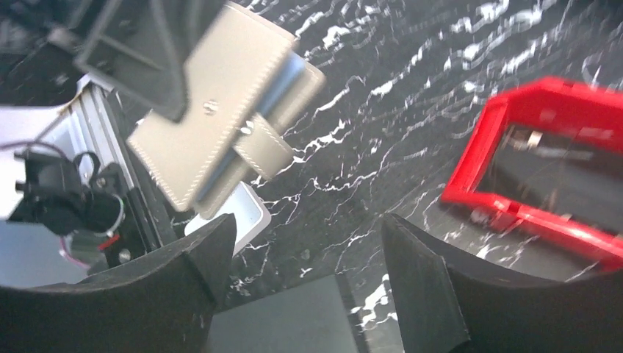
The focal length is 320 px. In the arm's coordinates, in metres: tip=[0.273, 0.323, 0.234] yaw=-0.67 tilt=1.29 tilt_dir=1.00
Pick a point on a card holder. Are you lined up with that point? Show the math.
Card holder: pixel (243, 49)
Spot straight below the gripper: (378, 271)
Gap right in the image ≈ -0.023 m
Gap up in the image ≈ 0.084 m
Image right, in the arm's axes = (cos(yaw), sin(yaw)) = (cos(-0.67), sin(-0.67)) = (0.784, -0.621)
Image up, in the arm's axes = (-sin(yaw), cos(yaw)) = (0.621, 0.784)
Move = gap right × image right + gap up × image up = -0.023 × (0.784, -0.621) + 0.084 × (0.621, 0.784) = (0.034, 0.080) m
Goal = tip + move = (0.273, 0.323) + (0.034, 0.080) = (0.307, 0.403) m
Length of the move = √(0.034² + 0.080²) = 0.087 m
Lined up (within 0.02 m)? 0.087 ≥ 0.02, so no
